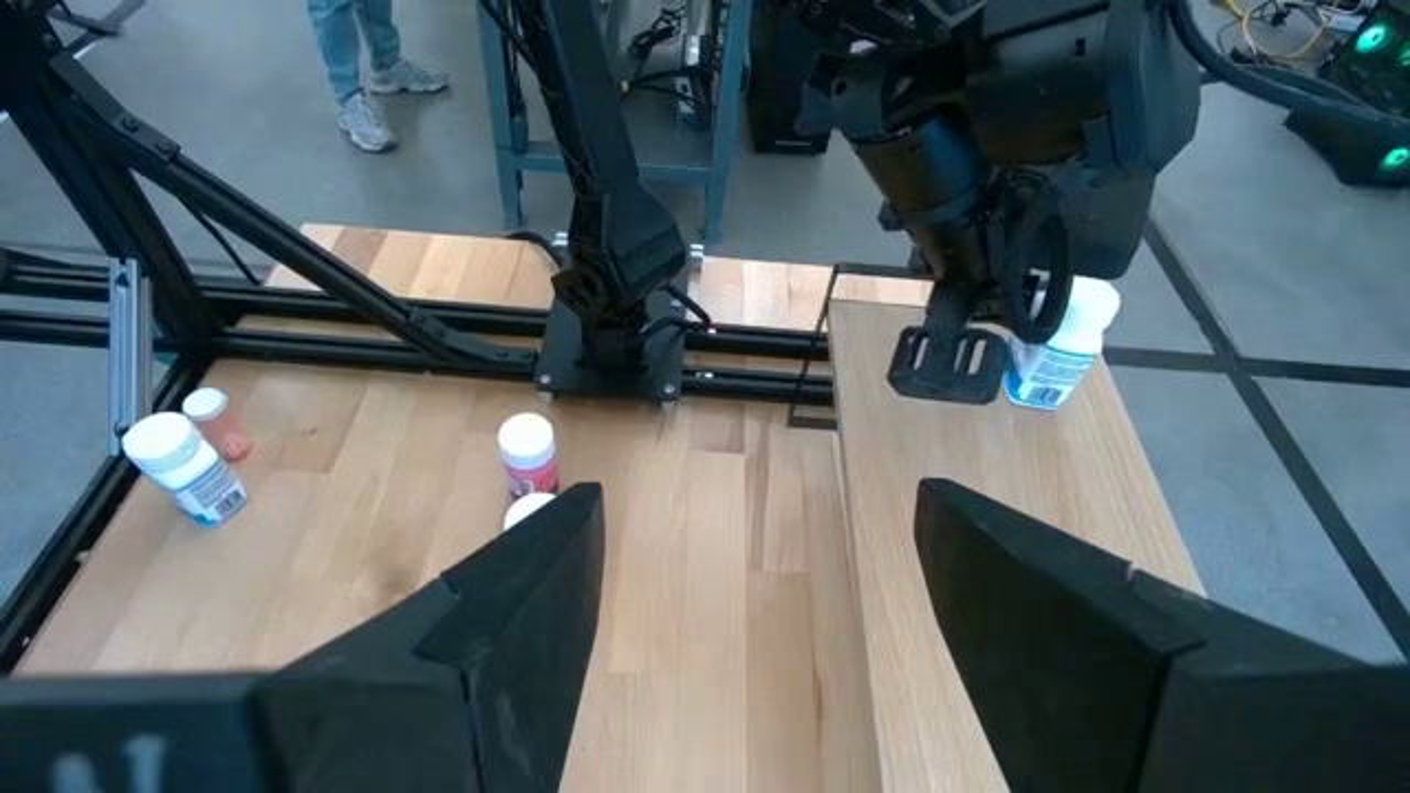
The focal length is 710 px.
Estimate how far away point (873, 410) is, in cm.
45.2
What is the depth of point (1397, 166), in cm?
210.9
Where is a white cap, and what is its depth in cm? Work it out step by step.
Location: (525, 430)
Endpoints: (499, 440), (554, 440)
Span in pixels = 554 - 499 = 55 px
Physical span ≈ 3.8 cm
Distance from the camera = focal length · physical span / span in pixels = 710 · 3.8 / 55 = 49.1 cm
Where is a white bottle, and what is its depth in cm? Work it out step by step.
Location: (168, 450)
Endpoints: (141, 421), (233, 513)
Span in pixels = √((233 - 141)² + (513 - 421)²) = 130 px
Physical span ≈ 9.0 cm
Distance from the camera = focal length · physical span / span in pixels = 710 · 9.0 / 130 = 49.2 cm
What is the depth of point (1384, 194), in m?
2.219
